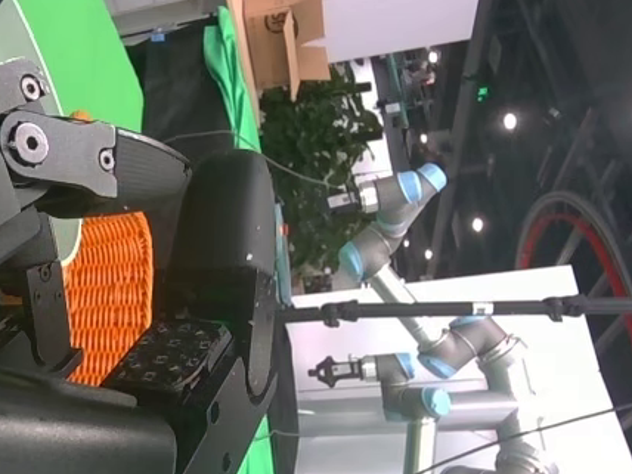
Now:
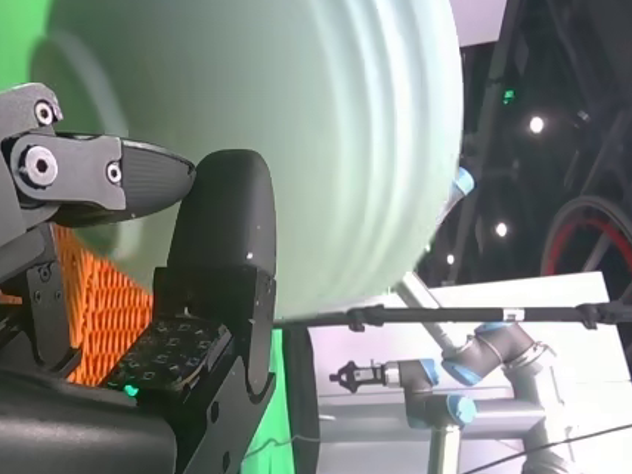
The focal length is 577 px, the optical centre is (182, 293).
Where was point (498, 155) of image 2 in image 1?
[473, 152]
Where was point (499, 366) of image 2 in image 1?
[473, 359]
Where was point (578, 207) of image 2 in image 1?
[550, 202]
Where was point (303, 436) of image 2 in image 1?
[281, 431]
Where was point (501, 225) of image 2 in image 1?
[477, 220]
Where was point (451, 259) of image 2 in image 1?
[428, 254]
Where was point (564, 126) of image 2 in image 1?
[536, 122]
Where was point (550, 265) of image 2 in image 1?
[524, 258]
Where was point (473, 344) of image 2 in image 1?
[448, 338]
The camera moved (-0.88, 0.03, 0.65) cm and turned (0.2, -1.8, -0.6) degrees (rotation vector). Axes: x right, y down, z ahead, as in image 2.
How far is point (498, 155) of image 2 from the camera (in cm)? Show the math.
In image 1: (473, 152)
Lens distortion: small
Corrected for the turn = (473, 152) rotated by (-0.2, 1.8, 0.6) degrees = (497, 155)
Parallax in x = 497 - 498 = -1 px, too small to triangulate
Depth: about 533.2 cm
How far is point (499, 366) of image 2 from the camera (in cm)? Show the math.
In image 1: (473, 359)
Lens distortion: small
Corrected for the turn = (473, 359) rotated by (-0.2, 1.8, 0.6) degrees = (496, 365)
Parallax in x = 496 - 499 = -3 px, too small to triangulate
Depth: about 168.5 cm
